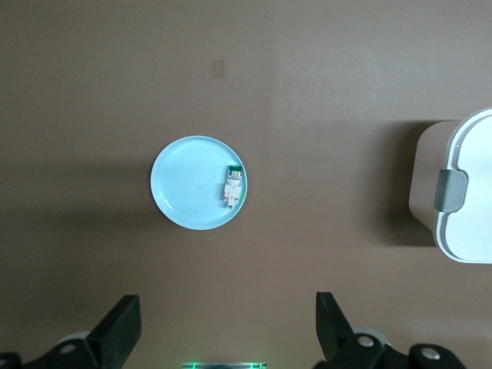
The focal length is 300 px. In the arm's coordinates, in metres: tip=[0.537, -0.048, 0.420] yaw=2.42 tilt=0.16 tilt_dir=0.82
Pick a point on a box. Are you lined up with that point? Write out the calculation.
Box: at (469, 193)
Going straight down, the gripper lands at: (243, 166)
Offset right in the image ~ 0.338 m
Offset up in the image ~ -0.024 m
Image right, in the arm's axes = (cos(yaw), sin(yaw)) = (cos(2.42), sin(2.42)) = (-0.751, 0.661)
Image up, in the arm's axes = (-sin(yaw), cos(yaw)) = (-0.661, -0.751)
Move = offset right * image right + offset up * image up = 0.338 * (-0.751, 0.661) + (-0.024) * (-0.661, -0.751) = (-0.238, 0.241) m
Goal = tip + move = (0.537, -0.048) + (-0.238, 0.241) = (0.299, 0.193) m
Distance to move = sqrt((-0.238)**2 + 0.241**2) = 0.339 m
Lined up (within 0.02 m)? 0.339 >= 0.02, so no
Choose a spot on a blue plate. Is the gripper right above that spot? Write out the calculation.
Blue plate: at (184, 185)
Going straight down, the gripper lands at: (243, 166)
Offset right in the image ~ -0.117 m
Offset up in the image ~ -0.038 m
Image right, in the arm's axes = (cos(yaw), sin(yaw)) = (cos(2.42), sin(2.42)) = (-0.751, 0.661)
Image up, in the arm's axes = (-sin(yaw), cos(yaw)) = (-0.661, -0.751)
Move = offset right * image right + offset up * image up = -0.117 * (-0.751, 0.661) + (-0.038) * (-0.661, -0.751) = (0.113, -0.049) m
Goal = tip + move = (0.537, -0.048) + (0.113, -0.049) = (0.650, -0.097) m
Distance to move = sqrt(0.113**2 + (-0.049)**2) = 0.123 m
Lined up (within 0.02 m)? 0.123 >= 0.02, so no
